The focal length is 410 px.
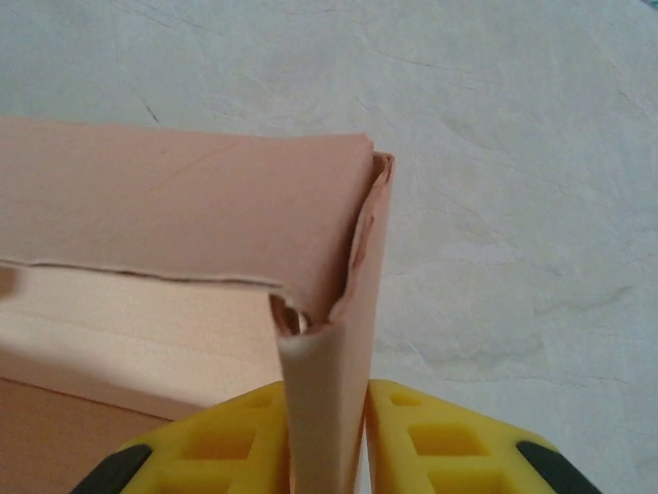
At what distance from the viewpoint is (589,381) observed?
0.28 m

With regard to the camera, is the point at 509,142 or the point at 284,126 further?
the point at 509,142

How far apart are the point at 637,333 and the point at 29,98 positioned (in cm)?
41.9

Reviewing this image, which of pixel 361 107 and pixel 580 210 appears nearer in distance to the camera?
pixel 361 107

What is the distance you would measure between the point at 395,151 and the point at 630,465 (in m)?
0.28

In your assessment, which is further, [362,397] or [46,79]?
[46,79]

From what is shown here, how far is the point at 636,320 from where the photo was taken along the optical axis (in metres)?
0.30

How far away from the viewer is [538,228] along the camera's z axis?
0.28 meters

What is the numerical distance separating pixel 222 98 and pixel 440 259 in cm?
16.2

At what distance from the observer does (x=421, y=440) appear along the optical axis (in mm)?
72

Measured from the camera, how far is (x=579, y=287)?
11.37 inches

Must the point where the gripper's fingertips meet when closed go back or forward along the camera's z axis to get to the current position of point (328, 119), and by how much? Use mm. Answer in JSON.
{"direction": "forward", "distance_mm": 150}

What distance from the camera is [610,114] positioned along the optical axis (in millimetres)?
317

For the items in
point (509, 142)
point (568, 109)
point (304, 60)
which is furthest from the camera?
point (568, 109)

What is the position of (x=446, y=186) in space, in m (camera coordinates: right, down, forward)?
(0.080, -0.040, 0.264)

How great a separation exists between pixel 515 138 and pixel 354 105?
4.85 inches

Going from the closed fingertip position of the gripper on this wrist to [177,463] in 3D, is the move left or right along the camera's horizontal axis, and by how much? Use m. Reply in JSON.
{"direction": "left", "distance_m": 0.023}

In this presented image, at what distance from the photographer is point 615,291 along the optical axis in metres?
0.30

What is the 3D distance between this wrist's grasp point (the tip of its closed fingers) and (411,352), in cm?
16.2

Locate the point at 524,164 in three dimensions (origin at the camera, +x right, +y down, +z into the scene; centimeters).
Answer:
(14.3, -6.0, 28.5)

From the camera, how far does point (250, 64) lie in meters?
0.23

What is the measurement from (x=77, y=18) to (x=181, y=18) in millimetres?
51

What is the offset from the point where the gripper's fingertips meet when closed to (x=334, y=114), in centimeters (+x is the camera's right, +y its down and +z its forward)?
(0.5, -11.6, 15.2)

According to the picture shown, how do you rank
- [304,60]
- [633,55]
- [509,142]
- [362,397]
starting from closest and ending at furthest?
[362,397] → [304,60] → [509,142] → [633,55]

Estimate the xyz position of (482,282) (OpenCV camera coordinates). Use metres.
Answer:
(0.104, 0.022, 0.265)

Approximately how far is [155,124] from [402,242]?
6.12 inches

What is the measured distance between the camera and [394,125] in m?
0.26
